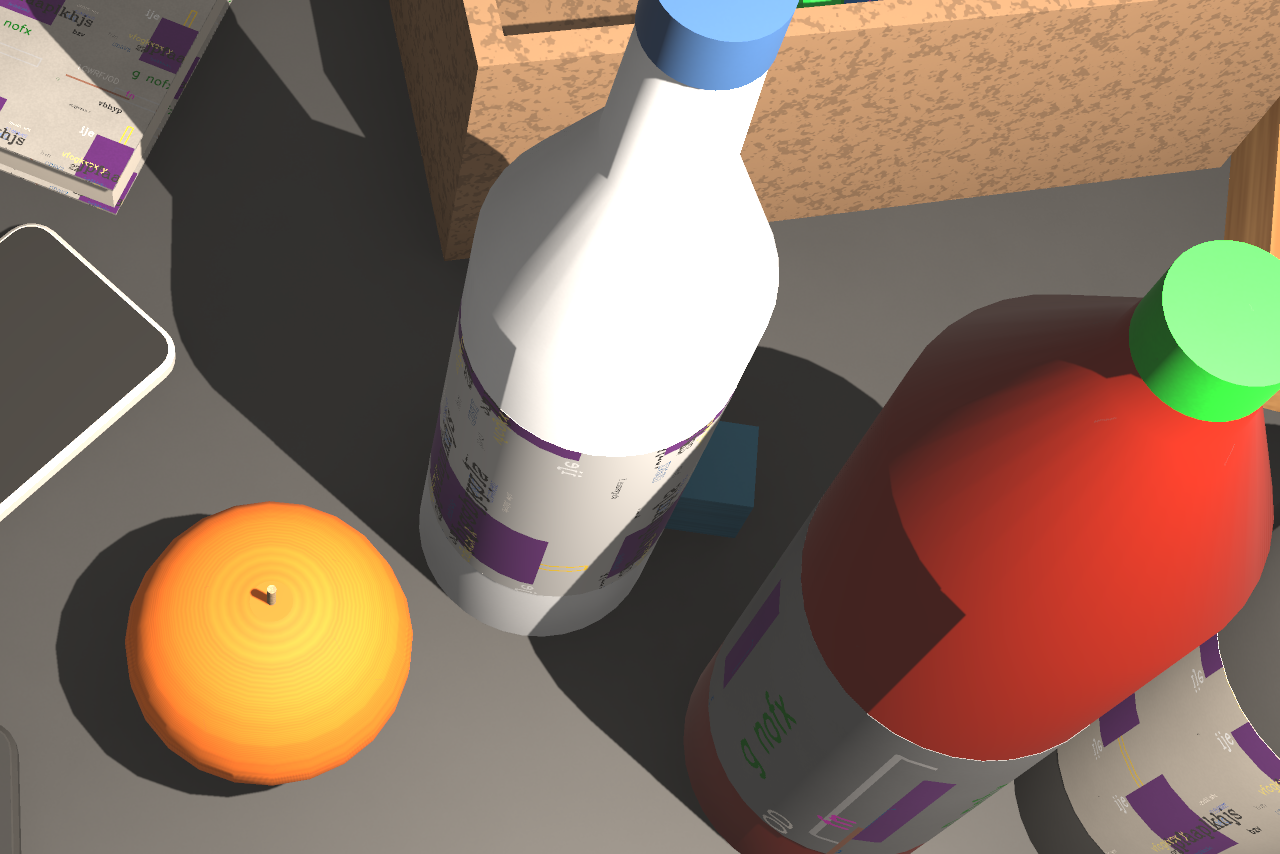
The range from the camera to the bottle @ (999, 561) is 41.6 cm.
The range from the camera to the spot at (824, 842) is 58.7 cm.
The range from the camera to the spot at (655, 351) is 47.4 cm.
